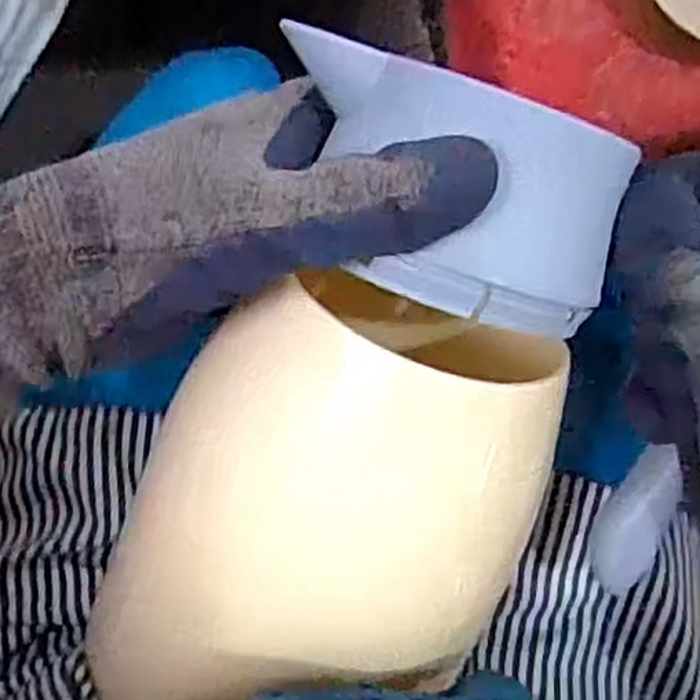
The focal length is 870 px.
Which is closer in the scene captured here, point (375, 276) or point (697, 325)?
point (375, 276)

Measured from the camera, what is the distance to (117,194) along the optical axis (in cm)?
21.8

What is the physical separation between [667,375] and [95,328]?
17.2 cm

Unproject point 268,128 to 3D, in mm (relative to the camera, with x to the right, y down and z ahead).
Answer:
(-22, -60, 243)

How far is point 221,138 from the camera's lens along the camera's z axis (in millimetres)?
233

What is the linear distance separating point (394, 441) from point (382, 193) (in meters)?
0.081

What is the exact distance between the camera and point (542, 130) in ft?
0.753

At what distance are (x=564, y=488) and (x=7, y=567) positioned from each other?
0.772ft

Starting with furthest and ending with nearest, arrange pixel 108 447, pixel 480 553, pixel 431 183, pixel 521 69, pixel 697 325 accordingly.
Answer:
pixel 521 69, pixel 108 447, pixel 480 553, pixel 697 325, pixel 431 183

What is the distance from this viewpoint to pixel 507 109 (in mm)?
228

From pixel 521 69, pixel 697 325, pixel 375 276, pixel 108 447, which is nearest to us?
pixel 375 276

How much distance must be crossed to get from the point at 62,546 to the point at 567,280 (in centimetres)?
23.4

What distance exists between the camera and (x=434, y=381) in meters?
0.252

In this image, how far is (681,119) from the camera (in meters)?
0.457

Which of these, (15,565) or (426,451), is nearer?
(426,451)

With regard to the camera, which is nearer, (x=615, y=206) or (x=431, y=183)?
(x=431, y=183)

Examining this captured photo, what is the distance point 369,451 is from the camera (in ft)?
0.848

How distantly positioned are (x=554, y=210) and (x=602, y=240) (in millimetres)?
25

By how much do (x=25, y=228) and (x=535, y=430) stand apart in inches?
6.34

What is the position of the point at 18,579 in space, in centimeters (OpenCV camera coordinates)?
(-14.0, 9.7, 36.0)

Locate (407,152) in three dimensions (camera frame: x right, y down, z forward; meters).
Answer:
(0.014, -0.047, 0.213)

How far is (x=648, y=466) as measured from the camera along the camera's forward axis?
305 mm

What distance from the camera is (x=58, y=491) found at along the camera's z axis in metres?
0.362
